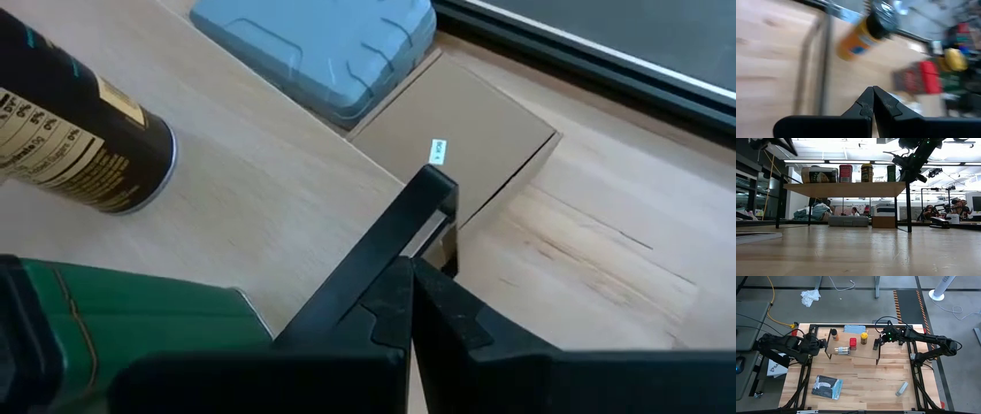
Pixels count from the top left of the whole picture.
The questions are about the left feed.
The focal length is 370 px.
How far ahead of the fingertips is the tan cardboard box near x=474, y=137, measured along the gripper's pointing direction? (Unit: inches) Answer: 5.8in
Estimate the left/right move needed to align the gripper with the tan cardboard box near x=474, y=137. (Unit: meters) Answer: 0.053m to the right
